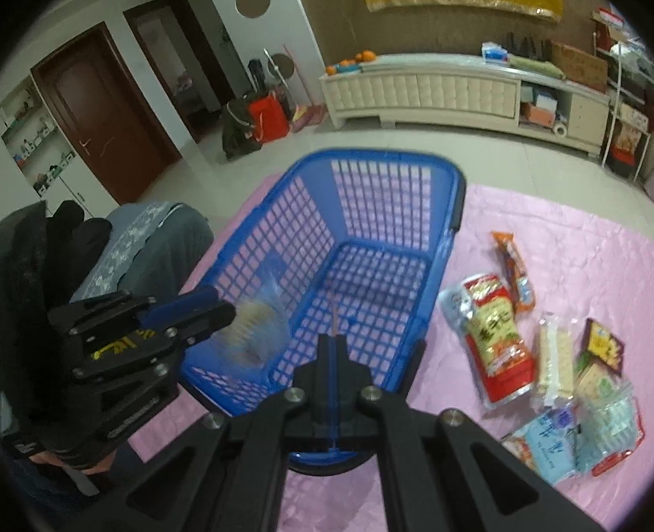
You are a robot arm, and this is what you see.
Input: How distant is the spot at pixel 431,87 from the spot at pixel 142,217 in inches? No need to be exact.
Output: Roughly 57 inches.
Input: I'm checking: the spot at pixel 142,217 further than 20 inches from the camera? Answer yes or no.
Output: Yes.
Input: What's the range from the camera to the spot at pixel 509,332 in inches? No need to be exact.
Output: Roughly 8 inches.
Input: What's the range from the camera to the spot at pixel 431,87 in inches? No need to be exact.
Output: About 42 inches from the camera.
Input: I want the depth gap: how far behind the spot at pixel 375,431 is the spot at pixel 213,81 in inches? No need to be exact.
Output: Depth difference is 100 inches.
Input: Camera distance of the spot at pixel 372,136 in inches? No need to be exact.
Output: I'd say 54 inches.
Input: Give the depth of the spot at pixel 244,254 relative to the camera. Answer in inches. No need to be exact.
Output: The depth is 9 inches.
